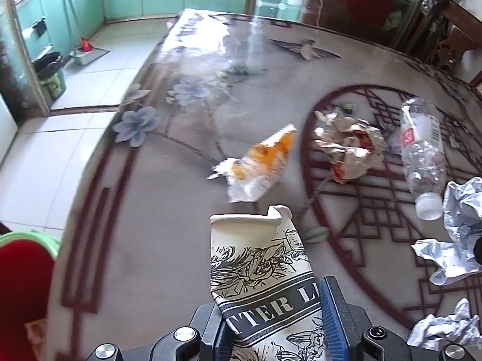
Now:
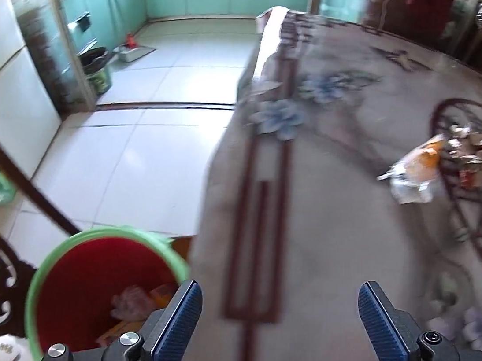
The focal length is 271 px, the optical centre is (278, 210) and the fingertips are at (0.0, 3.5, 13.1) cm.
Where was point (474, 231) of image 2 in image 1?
[337, 231]
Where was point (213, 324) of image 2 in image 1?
[55, 310]
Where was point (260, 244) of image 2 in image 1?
[92, 244]
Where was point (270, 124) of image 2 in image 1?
[126, 133]
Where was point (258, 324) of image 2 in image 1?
[83, 313]
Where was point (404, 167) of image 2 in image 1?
[233, 164]
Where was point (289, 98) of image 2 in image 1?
[153, 104]
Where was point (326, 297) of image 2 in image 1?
[137, 294]
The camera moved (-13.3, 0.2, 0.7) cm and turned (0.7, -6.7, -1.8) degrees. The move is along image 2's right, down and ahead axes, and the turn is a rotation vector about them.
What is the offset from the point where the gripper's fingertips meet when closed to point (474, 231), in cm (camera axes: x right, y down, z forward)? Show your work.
Match in image 1: (337, 231)
Lens distortion: too large to triangulate
Depth: about 24.6 cm
Right of the camera: about 22.0 cm
Down from the camera: about 2.4 cm
From the fingertips = (right, down, depth) - fingertips = (22.0, 2.4, 24.6) - (0.0, 3.5, 13.1) = (22.0, -1.1, 11.5) cm
Between the fingers? no
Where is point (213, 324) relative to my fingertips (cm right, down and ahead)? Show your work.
Match in image 1: (55, 310)
Lens distortion: too large to triangulate
Depth: about 18.0 cm
Right of the camera: about -4.7 cm
Down from the camera: about 8.3 cm
From the fingertips = (right, down, depth) - fingertips = (-4.7, 8.3, 18.0) - (0.0, 3.5, 13.1) = (-4.7, 4.8, 4.9) cm
Between the fingers? no
